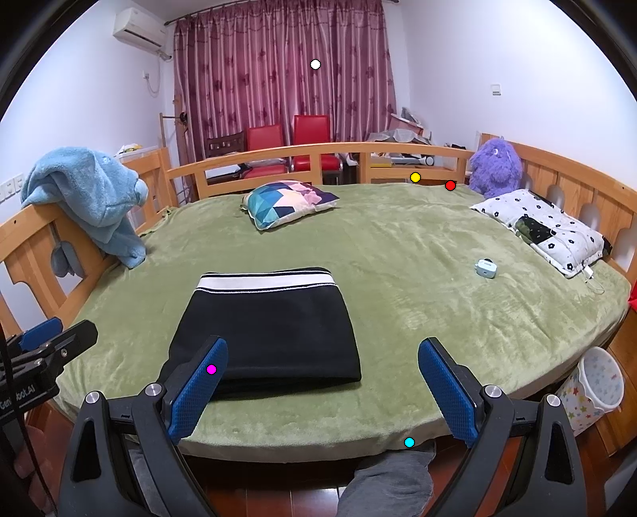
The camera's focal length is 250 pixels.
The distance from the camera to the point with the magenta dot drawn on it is 0.095 m.
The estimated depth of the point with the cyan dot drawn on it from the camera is 0.306 m.
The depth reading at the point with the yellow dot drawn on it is 1.320 m.
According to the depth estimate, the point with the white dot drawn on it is 1.857 m from the camera.
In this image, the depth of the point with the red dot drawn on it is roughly 1.303 m.
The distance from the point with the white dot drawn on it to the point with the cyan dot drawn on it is 2.868 m.
